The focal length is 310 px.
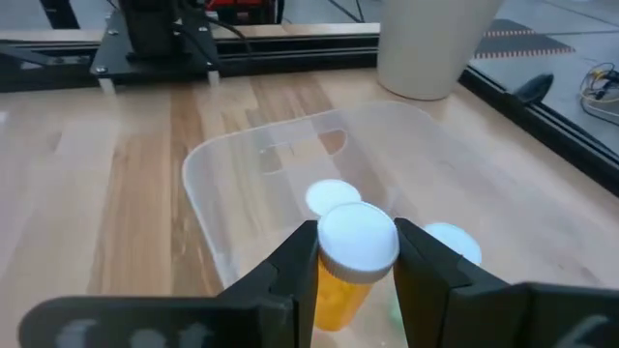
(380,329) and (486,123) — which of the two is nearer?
(380,329)

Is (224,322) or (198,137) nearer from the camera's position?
(224,322)

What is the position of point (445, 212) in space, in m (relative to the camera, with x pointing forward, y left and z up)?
(0.240, -0.103, -0.028)

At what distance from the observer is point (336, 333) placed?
16.6 cm

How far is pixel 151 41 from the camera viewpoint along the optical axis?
1.071 feet

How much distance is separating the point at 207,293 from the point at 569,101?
315.4 centimetres

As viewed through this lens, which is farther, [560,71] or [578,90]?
[560,71]

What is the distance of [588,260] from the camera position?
217mm

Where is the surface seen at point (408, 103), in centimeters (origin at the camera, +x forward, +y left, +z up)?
(36.4, -11.4, 8.4)

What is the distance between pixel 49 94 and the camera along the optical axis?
316mm

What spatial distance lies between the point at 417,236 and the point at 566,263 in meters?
0.20

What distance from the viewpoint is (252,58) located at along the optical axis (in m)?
0.37

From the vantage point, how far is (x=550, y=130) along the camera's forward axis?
1.043ft

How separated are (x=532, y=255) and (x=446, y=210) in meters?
0.06

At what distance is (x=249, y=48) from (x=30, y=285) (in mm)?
333

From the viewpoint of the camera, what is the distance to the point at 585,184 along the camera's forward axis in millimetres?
281

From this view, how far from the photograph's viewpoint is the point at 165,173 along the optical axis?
9.68 inches
